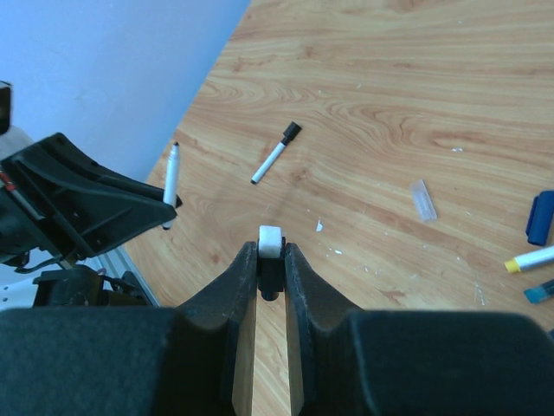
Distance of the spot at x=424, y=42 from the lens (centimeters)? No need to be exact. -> Close to 39 cm.
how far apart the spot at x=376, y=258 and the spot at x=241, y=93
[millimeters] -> About 418 mm apart.
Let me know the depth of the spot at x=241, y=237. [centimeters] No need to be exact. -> 46 cm.
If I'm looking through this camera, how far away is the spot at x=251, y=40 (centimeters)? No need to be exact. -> I'd estimate 67 cm.
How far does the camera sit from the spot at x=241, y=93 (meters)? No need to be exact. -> Its depth is about 0.62 m.
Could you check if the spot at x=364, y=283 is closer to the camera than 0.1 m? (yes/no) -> no
